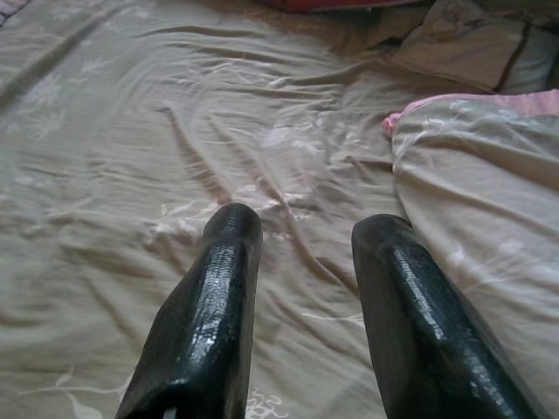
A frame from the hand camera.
Prompt: Is the spot at (237, 197) nearer to the point the photo was taken from than the spot at (449, 227)?
Response: No

Prompt: camera to the spot at (420, 67) distance pls
Use mm.
Response: 727

Prompt: Camera-to-spot at (285, 164) range? Use mm.
Response: 548

Prompt: Less than 300 mm between the lens and the spot at (272, 313)?
Response: No

